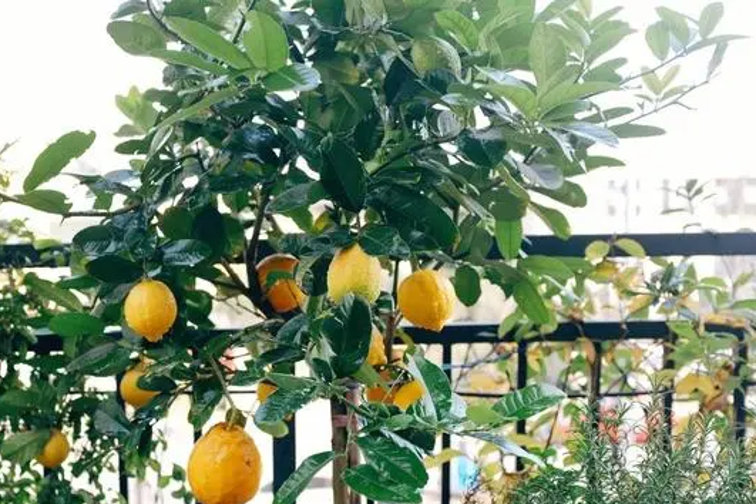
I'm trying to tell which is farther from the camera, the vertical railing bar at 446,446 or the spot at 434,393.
It would be the vertical railing bar at 446,446.
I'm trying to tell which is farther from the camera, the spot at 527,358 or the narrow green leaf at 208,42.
It would be the spot at 527,358.
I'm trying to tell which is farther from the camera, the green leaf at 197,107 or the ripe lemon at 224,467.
It would be the ripe lemon.
